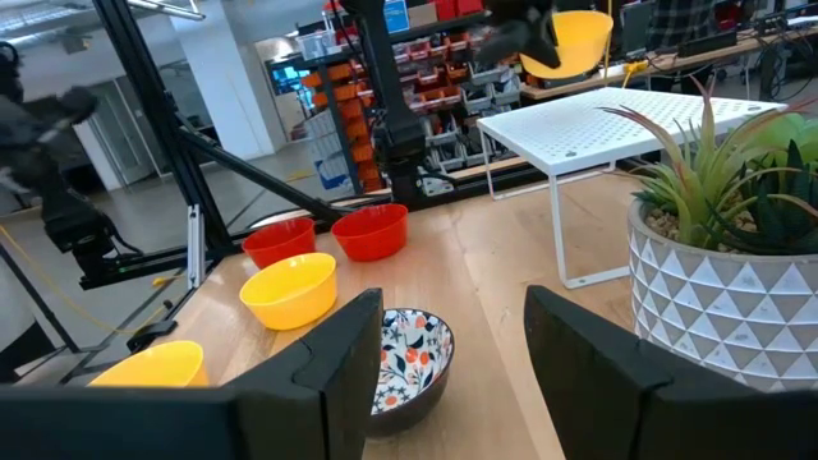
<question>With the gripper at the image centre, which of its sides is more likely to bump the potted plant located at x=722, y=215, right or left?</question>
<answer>right</answer>
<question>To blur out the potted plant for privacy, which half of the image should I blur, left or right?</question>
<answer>right</answer>
